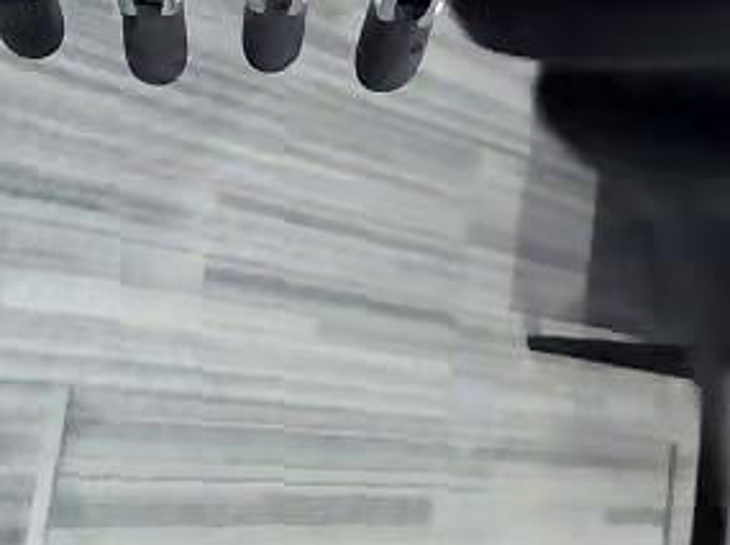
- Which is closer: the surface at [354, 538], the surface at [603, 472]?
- Closer: the surface at [354, 538]
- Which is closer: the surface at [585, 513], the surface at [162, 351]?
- Closer: the surface at [162, 351]
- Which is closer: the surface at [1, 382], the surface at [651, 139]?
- Closer: the surface at [651, 139]
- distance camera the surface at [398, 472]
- 79.4 cm, roughly.
